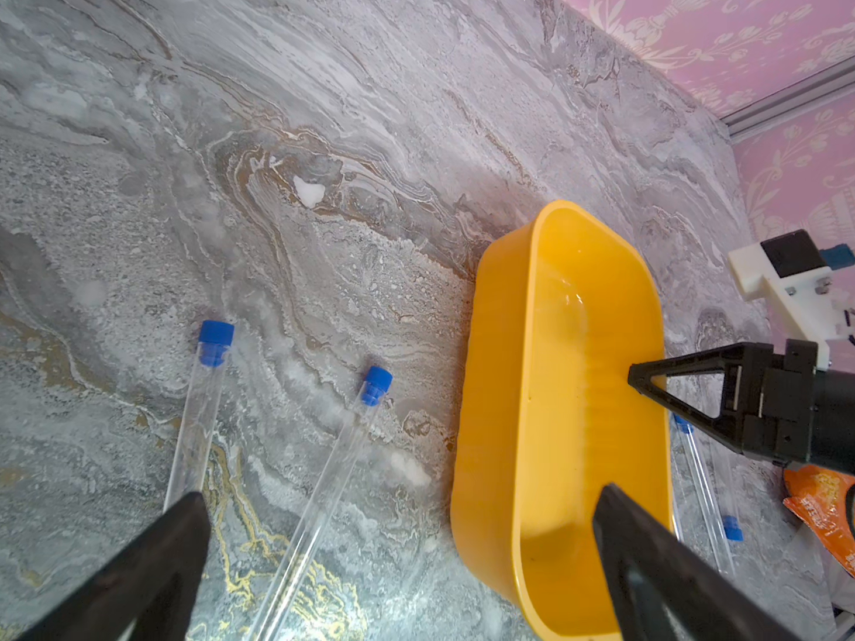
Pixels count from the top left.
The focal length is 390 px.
range to the yellow bin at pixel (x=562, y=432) from gripper tips: 27 cm
fingertips to the test tube at pixel (x=379, y=379): 14 cm
